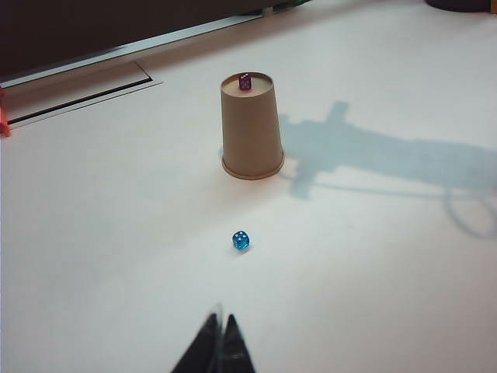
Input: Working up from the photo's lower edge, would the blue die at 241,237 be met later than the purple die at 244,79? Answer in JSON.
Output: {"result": "no"}
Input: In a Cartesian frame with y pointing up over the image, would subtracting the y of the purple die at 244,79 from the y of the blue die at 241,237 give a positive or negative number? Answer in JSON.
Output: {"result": "negative"}
